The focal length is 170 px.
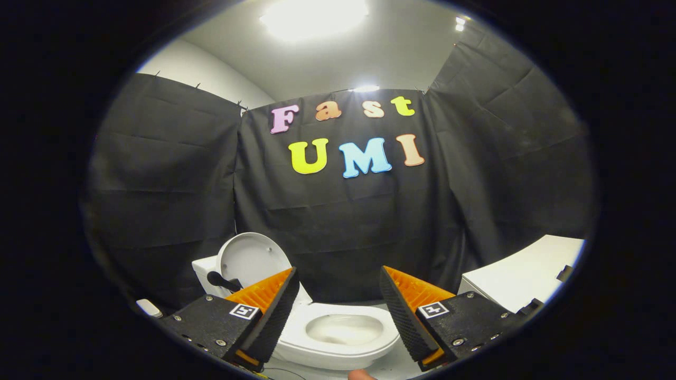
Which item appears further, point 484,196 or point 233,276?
point 484,196

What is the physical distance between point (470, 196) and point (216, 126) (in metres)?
2.000

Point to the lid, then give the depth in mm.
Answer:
[252, 259], 497 mm

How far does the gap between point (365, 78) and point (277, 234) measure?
2793 mm

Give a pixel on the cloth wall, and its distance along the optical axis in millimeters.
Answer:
(343,221), 1188 millimeters

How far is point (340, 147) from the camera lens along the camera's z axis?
1.300 meters

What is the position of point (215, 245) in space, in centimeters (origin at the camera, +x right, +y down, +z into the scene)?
(-90.7, 39.0, 93.5)

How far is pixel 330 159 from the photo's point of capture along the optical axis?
4.235ft

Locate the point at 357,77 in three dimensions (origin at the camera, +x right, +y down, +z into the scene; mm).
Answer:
(214, -2179, 2098)

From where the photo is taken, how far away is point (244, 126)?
1.329 m

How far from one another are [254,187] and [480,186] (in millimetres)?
1570

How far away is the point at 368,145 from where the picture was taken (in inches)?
50.48

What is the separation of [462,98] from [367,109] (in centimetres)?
85.4

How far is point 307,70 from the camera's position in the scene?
76.38 inches

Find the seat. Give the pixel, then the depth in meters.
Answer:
(365, 312), 0.493 meters

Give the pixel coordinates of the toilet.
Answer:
[338, 338]

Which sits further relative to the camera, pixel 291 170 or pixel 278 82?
pixel 278 82

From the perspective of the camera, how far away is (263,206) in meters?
1.209

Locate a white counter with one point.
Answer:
(520,275)

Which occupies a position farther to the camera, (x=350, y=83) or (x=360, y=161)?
(x=350, y=83)

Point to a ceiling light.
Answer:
[312,19]

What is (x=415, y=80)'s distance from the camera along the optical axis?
1994 millimetres

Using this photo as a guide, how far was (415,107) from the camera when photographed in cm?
130.9
